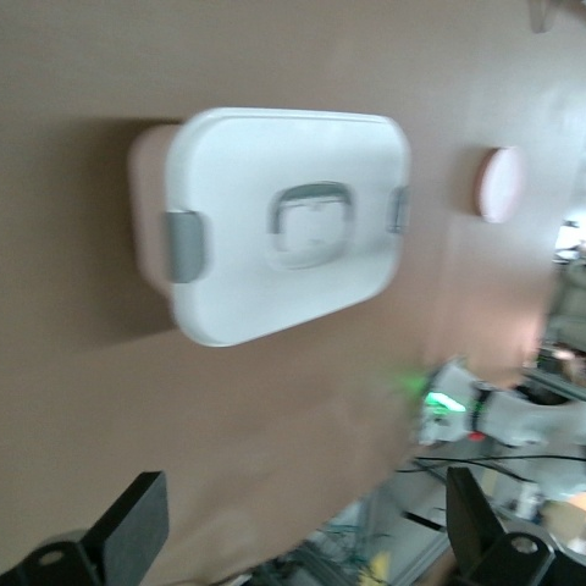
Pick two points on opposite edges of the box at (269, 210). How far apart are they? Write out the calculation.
True size ≈ 23.6 cm
Edges: (269, 110), (269, 333)
Size in pixels = 333 - 110 = 223 px
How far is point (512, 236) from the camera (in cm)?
133.1
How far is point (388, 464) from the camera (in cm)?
119.6
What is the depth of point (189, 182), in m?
0.417
